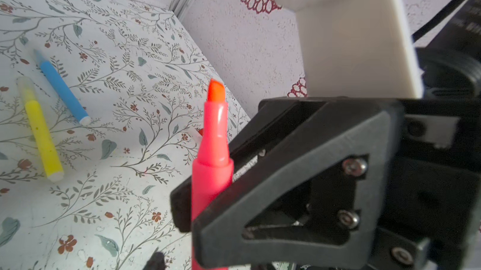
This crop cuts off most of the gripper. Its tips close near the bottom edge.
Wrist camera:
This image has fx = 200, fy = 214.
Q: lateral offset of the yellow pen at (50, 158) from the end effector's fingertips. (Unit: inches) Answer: Left 7.0 inches.
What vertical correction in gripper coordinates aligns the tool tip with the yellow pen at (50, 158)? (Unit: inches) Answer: Down 0.9 inches.
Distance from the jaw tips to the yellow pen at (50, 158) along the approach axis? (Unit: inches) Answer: 5.3 inches.
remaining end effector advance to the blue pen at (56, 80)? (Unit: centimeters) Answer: 22.6 centimeters.
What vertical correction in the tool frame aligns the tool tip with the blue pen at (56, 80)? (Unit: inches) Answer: Up 1.6 inches.
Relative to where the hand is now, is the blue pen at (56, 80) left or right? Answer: Left.
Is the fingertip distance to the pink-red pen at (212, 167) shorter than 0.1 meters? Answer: Yes.
